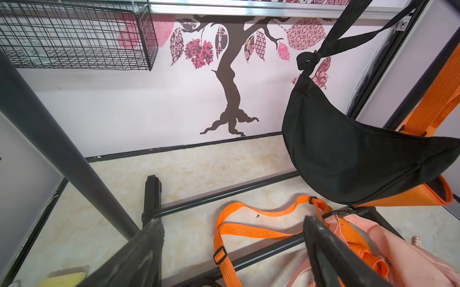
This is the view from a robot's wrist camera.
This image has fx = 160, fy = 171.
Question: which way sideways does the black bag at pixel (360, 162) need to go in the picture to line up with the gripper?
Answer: Left

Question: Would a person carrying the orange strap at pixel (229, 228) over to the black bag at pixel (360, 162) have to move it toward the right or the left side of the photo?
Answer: Right

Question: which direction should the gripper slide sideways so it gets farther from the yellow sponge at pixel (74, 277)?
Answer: Right

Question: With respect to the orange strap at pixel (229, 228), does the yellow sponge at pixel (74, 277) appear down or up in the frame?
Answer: Down

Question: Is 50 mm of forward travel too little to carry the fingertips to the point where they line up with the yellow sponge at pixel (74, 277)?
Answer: Yes

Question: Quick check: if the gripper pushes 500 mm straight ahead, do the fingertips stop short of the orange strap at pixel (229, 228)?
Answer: No

